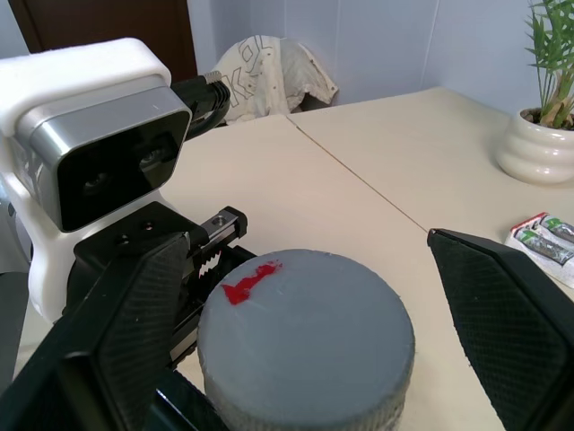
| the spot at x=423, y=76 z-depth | 0.838 metres. |
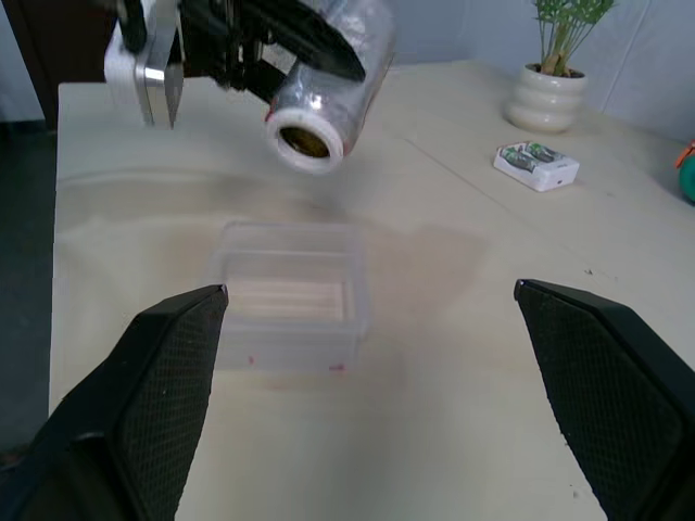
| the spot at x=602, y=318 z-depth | 0.073 metres. |
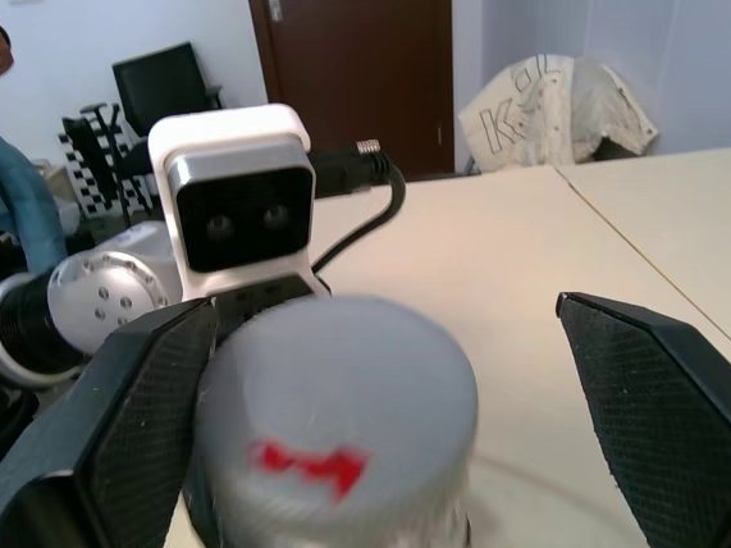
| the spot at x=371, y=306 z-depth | 0.105 metres. |
